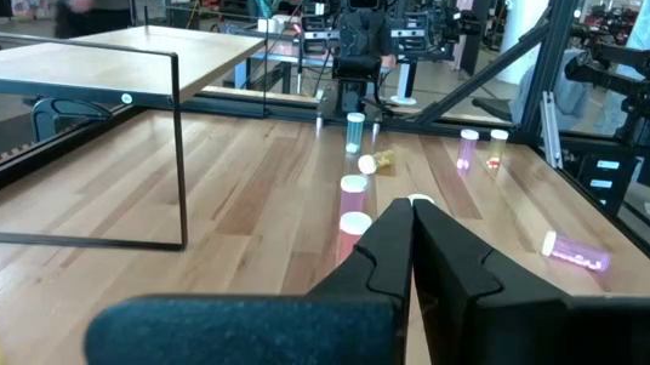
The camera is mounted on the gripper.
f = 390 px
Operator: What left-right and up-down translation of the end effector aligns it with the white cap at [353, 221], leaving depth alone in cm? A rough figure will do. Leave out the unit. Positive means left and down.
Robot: [+4, +12]
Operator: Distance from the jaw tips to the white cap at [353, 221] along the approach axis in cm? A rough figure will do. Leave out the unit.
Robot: 20
